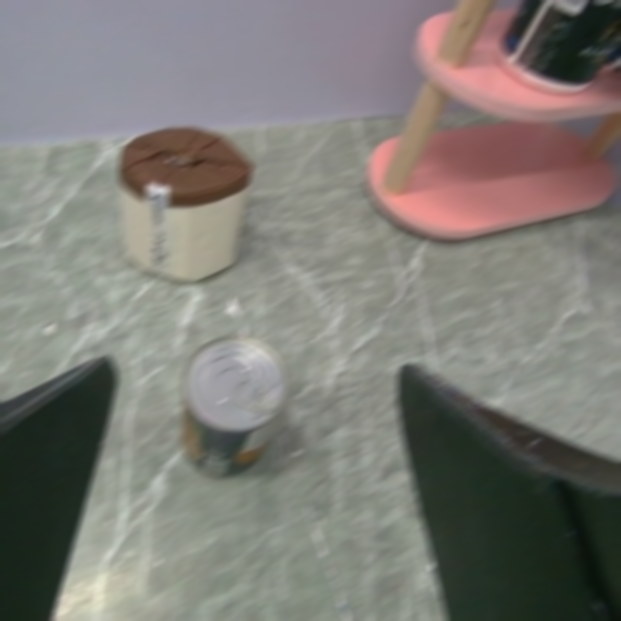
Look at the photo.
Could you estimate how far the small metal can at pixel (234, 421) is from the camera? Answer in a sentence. Its depth is about 34.3 centimetres.
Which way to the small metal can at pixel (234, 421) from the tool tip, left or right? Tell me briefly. Left, judging by the image.
